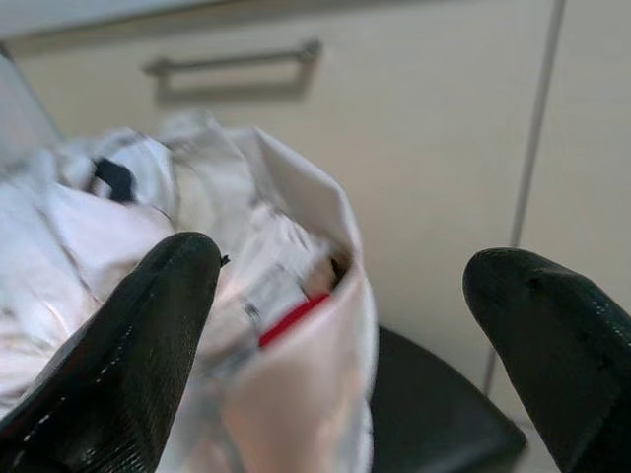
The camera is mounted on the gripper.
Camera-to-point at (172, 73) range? 43.3 cm
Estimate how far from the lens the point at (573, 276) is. 7.3 cm
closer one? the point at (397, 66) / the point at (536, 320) the point at (536, 320)
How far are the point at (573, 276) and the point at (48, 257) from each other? 35.2 cm
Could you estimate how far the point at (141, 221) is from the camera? 33.1 cm
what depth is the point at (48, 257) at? 31.3 cm
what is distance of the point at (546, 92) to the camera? 32.4 cm
